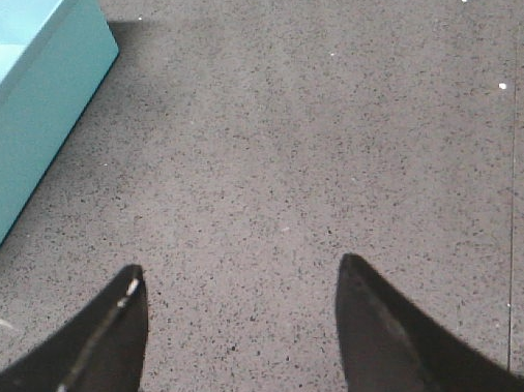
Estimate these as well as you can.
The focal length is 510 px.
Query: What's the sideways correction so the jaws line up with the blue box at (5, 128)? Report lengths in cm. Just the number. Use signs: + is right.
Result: -20.3
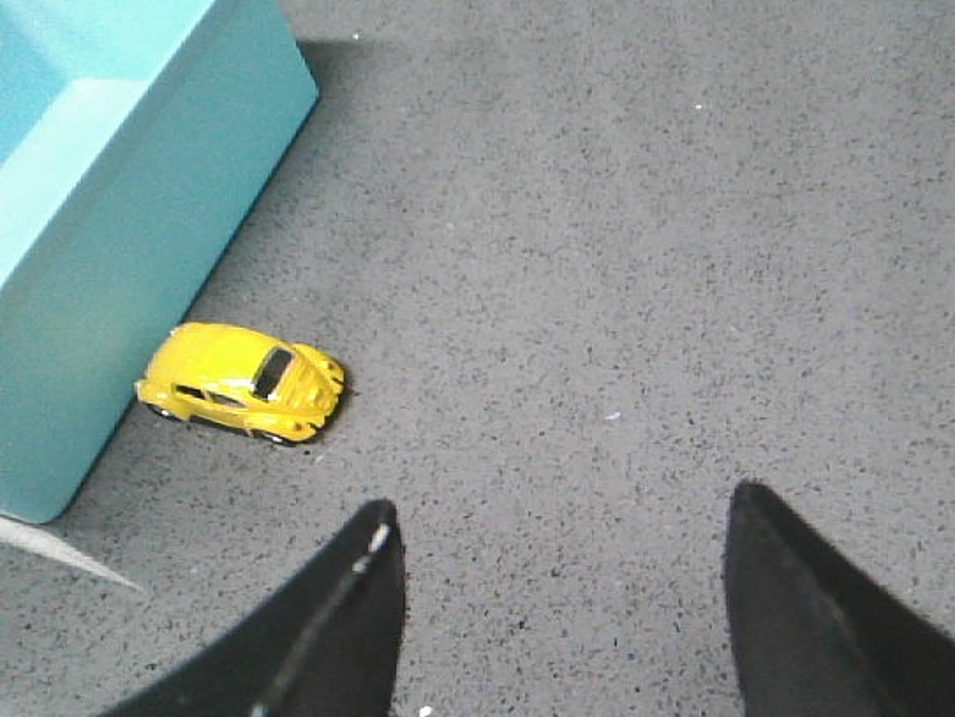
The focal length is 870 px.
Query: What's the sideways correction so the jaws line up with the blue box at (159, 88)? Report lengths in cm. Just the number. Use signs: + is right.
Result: -20.1
